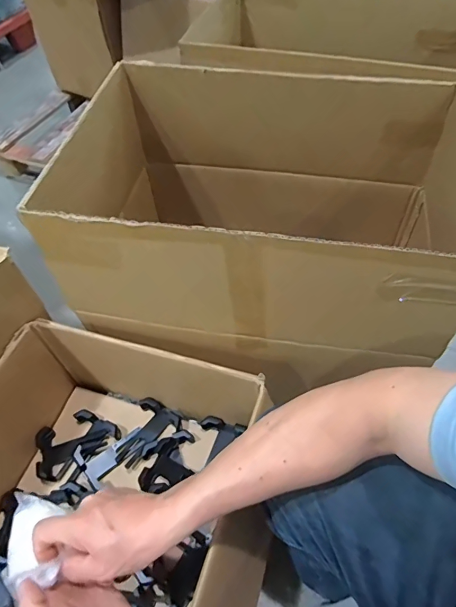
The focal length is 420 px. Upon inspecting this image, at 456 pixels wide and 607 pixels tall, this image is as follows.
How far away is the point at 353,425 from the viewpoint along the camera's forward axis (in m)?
0.36

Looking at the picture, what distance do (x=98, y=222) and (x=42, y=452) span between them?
45.9 cm

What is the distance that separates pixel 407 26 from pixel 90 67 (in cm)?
97.0

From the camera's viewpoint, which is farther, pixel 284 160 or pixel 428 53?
pixel 428 53

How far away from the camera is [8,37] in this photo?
6.576ft

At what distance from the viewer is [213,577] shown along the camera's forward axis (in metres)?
0.45

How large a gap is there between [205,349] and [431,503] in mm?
384

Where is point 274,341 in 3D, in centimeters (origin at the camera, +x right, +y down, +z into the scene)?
(6.8, 5.6, 61.5)

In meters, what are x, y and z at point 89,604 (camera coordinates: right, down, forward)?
(-0.128, 0.278, 0.381)

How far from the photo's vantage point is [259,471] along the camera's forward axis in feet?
1.24

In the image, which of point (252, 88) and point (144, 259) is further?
point (252, 88)

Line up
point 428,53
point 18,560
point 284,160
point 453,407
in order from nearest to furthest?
point 453,407 < point 18,560 < point 284,160 < point 428,53

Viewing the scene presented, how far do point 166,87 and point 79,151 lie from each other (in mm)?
231

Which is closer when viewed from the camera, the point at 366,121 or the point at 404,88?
the point at 404,88

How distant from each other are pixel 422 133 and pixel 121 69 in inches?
20.40

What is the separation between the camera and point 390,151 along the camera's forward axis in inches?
30.46

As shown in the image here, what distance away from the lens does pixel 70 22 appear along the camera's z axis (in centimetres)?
131.9

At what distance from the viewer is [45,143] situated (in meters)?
1.39

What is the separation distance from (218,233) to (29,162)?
3.761 ft

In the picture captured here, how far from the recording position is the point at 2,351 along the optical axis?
0.64 m

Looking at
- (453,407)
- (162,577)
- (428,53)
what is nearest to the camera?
(453,407)

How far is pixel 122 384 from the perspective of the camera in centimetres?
77.8

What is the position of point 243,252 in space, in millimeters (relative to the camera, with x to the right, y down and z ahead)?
(19, -60, 499)
